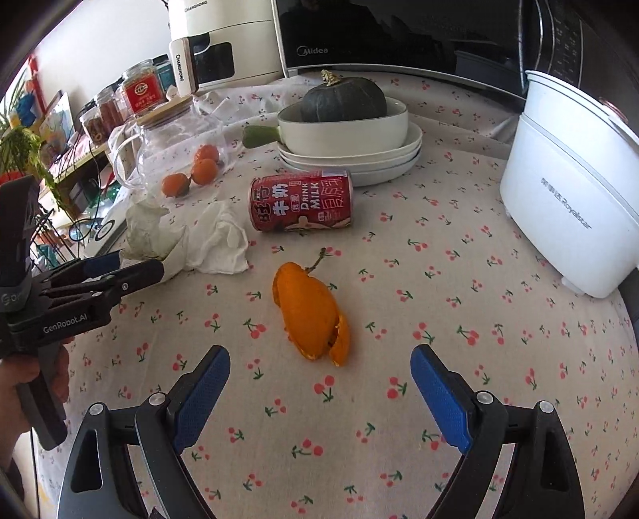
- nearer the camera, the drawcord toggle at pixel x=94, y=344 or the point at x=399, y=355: not in this picture
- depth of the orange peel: 14.5 cm
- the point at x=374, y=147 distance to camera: 20.7 cm
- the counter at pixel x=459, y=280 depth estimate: 17.3 cm
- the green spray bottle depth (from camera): not in frame
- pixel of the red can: x=302, y=201
